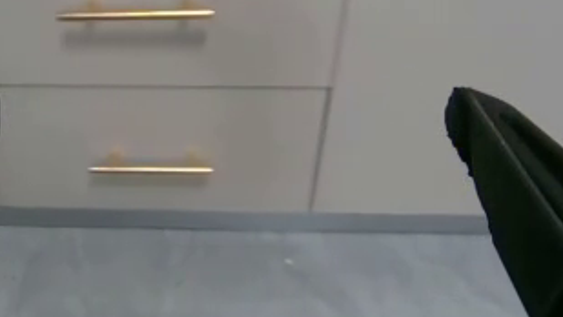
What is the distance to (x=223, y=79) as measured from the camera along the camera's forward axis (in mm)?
627

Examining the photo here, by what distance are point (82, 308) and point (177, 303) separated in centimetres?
12.6

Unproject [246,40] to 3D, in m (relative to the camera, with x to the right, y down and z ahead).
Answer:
(-0.035, -0.119, 0.594)

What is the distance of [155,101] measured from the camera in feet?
2.100

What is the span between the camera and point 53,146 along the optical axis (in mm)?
683

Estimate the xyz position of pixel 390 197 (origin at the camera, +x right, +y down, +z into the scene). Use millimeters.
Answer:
(136, 49, 793)

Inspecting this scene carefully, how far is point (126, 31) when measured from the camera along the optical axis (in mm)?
572

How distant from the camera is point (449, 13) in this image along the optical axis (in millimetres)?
595

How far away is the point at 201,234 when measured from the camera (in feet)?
2.859

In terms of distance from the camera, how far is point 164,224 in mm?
868

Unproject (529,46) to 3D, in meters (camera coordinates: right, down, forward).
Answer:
(0.246, -0.115, 0.636)

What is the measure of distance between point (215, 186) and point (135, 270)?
0.183 meters

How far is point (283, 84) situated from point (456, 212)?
1.066 ft

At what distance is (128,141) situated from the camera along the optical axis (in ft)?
2.245

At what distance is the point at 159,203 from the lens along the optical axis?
0.772 metres

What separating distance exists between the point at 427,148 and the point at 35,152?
0.469 meters

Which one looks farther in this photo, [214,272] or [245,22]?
[214,272]

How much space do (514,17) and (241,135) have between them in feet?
0.998

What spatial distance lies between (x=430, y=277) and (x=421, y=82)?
337 millimetres

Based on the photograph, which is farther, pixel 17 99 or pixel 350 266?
pixel 350 266
